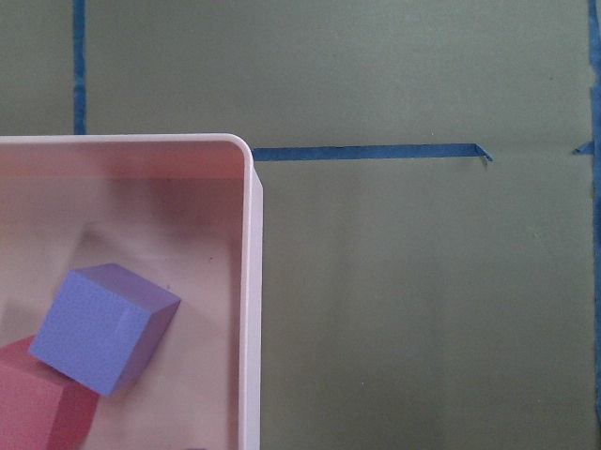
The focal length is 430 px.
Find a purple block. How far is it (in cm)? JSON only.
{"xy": [107, 319], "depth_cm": 27.8}
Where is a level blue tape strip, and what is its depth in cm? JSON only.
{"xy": [433, 150], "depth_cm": 32.9}
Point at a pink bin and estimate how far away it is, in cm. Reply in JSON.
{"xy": [165, 206], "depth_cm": 33.9}
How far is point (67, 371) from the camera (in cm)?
27.8
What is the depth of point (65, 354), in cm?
27.8
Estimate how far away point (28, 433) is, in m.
0.279
